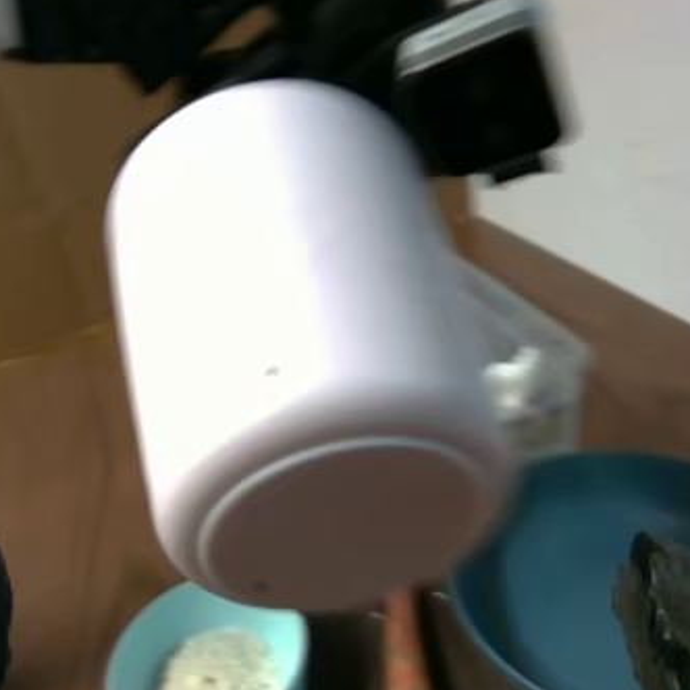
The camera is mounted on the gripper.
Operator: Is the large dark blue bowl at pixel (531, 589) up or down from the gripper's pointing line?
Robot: down
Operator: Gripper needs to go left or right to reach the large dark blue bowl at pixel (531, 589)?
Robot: right
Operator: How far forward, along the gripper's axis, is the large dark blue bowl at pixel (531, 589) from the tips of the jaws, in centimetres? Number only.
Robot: 26.2
